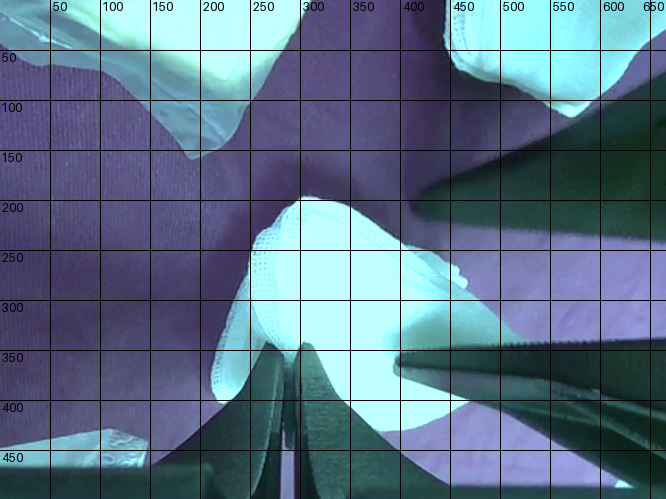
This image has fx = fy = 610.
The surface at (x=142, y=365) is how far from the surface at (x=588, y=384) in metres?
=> 0.093 metres
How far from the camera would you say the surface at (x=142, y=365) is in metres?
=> 0.135 metres
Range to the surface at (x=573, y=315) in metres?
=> 0.245 metres
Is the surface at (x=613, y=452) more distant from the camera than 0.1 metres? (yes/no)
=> yes
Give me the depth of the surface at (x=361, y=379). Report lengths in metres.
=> 0.152 metres
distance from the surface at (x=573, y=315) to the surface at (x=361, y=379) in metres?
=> 0.128 metres
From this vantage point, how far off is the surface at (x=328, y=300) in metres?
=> 0.137 metres
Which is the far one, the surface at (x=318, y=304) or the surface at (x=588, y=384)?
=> the surface at (x=318, y=304)
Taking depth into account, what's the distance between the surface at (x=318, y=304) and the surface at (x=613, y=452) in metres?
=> 0.076 metres
